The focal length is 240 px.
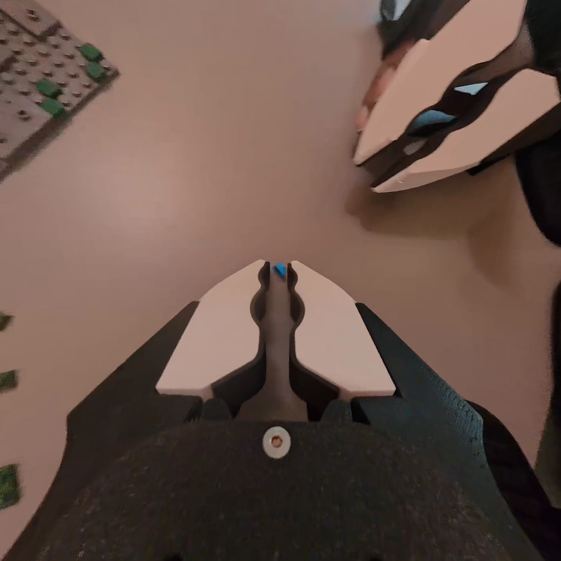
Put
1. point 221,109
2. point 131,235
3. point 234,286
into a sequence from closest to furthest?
1. point 234,286
2. point 131,235
3. point 221,109

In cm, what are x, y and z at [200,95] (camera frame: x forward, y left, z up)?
(15.3, 5.2, 12.1)

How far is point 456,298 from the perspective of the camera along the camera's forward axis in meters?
0.190

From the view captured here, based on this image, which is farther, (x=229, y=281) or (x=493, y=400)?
(x=493, y=400)

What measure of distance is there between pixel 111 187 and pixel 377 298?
18.2cm

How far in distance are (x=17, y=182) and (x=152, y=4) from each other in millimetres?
142

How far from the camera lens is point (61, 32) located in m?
0.130

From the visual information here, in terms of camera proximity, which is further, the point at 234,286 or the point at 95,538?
the point at 234,286

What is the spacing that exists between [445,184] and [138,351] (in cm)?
25.0

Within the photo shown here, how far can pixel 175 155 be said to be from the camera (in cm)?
14.4

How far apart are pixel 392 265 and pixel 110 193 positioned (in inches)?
7.44

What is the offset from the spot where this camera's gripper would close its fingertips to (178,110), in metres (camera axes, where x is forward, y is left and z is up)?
(0.004, 0.063, 0.098)

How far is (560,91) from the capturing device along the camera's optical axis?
11.7 cm

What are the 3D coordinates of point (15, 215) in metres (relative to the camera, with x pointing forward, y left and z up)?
(0.119, 0.133, 0.033)

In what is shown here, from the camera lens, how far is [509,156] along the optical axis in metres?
0.230

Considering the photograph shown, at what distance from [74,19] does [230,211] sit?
14.1cm

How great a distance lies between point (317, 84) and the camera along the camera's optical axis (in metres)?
0.180

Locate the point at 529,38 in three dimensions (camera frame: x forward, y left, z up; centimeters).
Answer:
(12.1, -12.7, 12.4)

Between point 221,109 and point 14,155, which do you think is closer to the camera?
point 14,155

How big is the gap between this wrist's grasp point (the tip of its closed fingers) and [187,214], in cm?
6.3

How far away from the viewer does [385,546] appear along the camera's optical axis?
0.037 meters

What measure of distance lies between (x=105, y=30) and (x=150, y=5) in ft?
0.118

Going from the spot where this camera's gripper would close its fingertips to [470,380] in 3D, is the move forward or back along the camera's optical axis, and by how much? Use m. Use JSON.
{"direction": "forward", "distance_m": 0.040}

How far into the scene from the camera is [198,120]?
151 millimetres

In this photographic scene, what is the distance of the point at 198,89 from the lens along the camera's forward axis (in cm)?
15.3

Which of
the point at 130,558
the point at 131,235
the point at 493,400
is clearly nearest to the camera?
the point at 130,558

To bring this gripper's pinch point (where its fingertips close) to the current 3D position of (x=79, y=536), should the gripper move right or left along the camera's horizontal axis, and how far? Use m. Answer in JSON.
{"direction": "left", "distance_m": 0.031}
